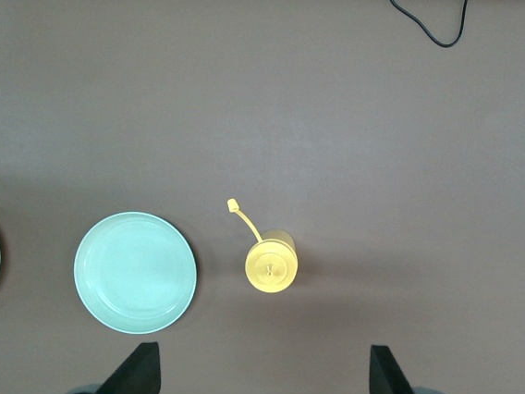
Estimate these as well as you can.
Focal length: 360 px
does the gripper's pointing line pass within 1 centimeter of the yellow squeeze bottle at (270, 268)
no
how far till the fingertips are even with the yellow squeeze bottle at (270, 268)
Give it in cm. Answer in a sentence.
For the fingertips to be even with the yellow squeeze bottle at (270, 268), the arm must advance 25.0 centimeters.
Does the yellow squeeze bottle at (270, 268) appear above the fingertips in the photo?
Yes.
